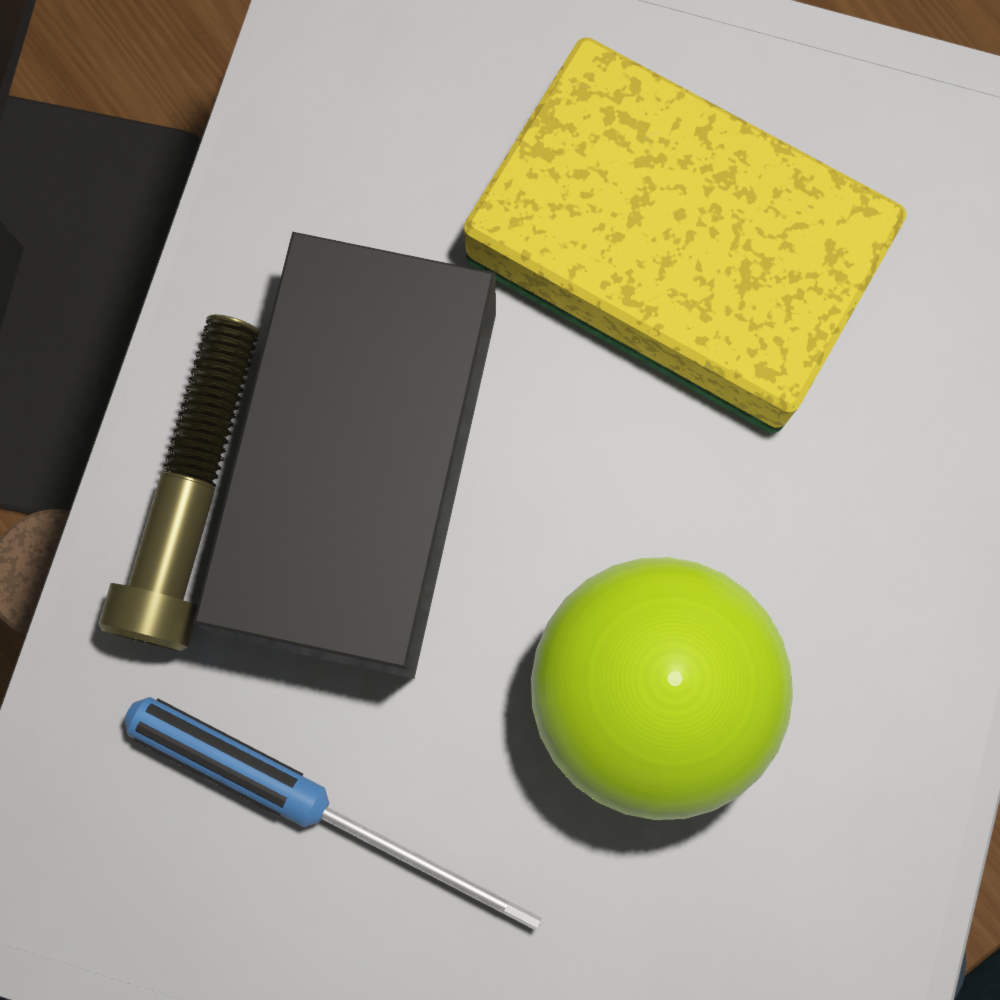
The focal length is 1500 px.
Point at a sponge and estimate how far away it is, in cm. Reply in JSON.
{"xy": [681, 234], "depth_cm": 41.2}
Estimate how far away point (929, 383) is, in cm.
43.3
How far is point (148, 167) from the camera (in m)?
0.802
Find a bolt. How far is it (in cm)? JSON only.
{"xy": [183, 494], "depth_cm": 40.8}
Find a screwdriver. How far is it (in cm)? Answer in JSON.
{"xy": [276, 787], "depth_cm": 40.1}
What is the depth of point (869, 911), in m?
0.406
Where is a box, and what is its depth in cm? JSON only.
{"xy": [350, 455], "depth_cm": 39.1}
